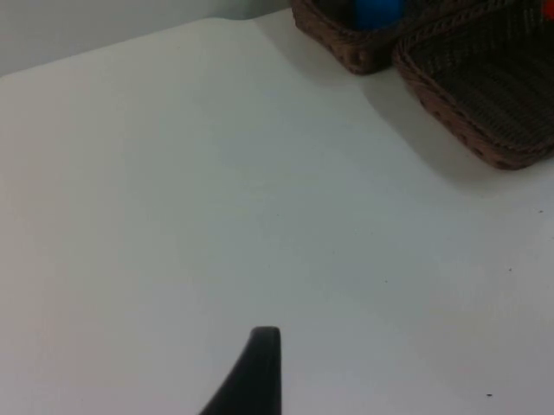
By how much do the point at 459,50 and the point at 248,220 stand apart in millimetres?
291

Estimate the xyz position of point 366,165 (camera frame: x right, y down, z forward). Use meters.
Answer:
(0.086, -0.052, 0.531)

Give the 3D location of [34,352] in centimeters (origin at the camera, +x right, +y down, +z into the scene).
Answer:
(-20.1, 11.1, 43.9)

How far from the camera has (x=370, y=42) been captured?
1.759ft

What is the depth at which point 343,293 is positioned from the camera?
451 mm

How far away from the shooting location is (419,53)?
0.545 m

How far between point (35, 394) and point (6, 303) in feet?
0.307

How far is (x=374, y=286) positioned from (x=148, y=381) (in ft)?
0.653

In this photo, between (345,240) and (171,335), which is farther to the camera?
(345,240)

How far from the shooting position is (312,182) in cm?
52.3

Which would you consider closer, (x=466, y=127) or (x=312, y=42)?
(x=466, y=127)

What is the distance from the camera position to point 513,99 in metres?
0.548

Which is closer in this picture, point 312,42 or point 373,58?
point 373,58

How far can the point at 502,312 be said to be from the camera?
1.416ft

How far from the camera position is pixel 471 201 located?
1.626ft

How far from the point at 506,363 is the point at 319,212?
7.92 inches

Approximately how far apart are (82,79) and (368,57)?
1.104 feet

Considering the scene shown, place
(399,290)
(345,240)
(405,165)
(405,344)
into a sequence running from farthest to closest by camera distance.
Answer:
(405,165) > (345,240) > (399,290) > (405,344)

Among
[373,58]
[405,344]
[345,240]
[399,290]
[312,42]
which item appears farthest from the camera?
[312,42]

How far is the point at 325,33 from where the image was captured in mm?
576

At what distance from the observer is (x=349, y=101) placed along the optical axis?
0.585 meters

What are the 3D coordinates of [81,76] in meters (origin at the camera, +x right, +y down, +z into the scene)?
(-0.237, -0.168, 0.640)

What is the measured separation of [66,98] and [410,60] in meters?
0.388
